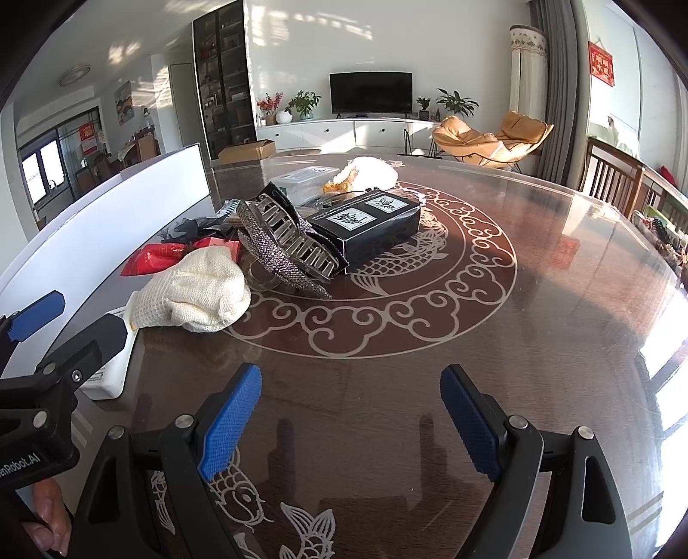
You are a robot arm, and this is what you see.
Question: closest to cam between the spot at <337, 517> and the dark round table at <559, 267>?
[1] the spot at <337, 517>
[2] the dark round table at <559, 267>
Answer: [1]

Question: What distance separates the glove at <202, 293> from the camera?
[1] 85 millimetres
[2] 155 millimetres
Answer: [2]

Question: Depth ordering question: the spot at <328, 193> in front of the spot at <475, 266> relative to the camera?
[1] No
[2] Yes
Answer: [1]

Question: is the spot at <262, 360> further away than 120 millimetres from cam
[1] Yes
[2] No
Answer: [1]

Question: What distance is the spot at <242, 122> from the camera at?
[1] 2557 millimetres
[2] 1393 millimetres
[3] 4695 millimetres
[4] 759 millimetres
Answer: [1]

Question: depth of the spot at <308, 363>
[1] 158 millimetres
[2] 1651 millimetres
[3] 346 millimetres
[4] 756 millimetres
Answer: [1]

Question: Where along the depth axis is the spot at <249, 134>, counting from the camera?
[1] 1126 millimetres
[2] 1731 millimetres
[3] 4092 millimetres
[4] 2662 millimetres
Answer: [4]

